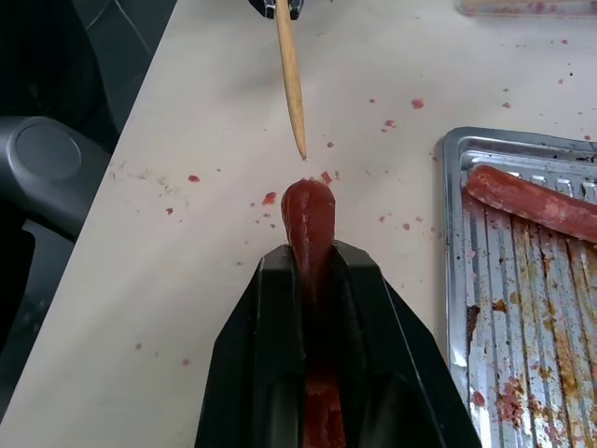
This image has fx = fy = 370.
How far back from the lens is the surface at (161,427) (m)?
Answer:
About 0.147 m.
How far back from the lens is the sausage located at (308,225) (m)?
Answer:
About 0.086 m.
How far back from the lens is the surface at (213,84) (m)?
Answer:
About 0.229 m.
How far back from the lens is the surface at (39,203) (m)?
Answer:
About 0.342 m.
How far back from the lens is the surface at (127,272) (m)?
Answer:
About 0.174 m.
How far back from the lens is the surface at (425,287) (m)?
Answer:
About 0.171 m.
distance the surface at (425,287) and the sausage located at (308,225)
I need it in m.
Answer:
About 0.108 m.
